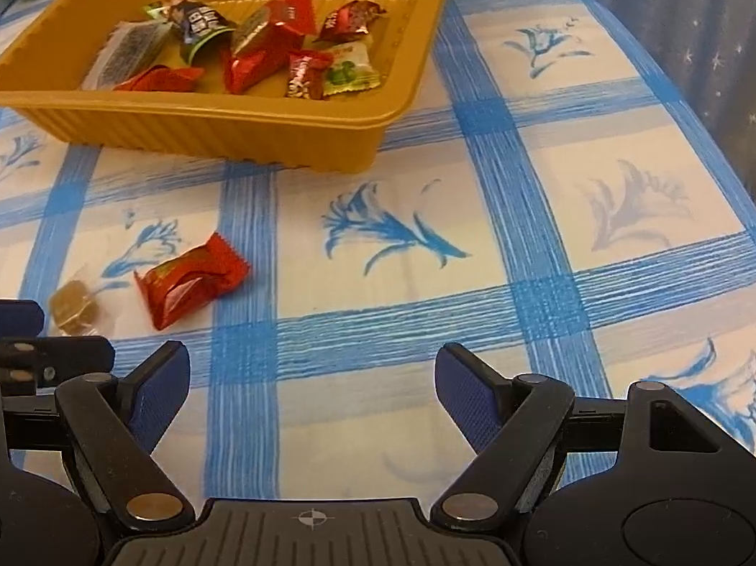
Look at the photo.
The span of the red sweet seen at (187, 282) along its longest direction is 4.5 cm.
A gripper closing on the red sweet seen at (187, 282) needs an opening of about 2.4 cm.
